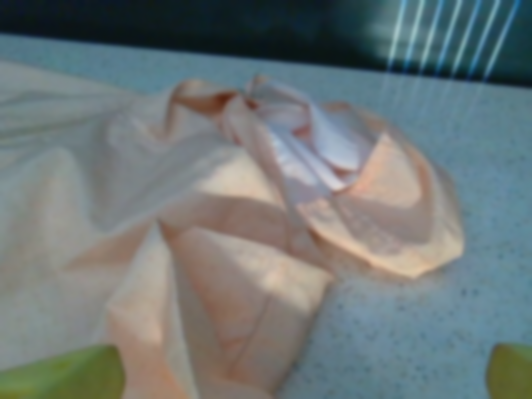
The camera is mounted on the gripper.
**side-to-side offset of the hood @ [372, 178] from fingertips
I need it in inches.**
Right by 1.7 inches.

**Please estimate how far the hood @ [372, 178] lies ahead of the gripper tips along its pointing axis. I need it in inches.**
5.7 inches.

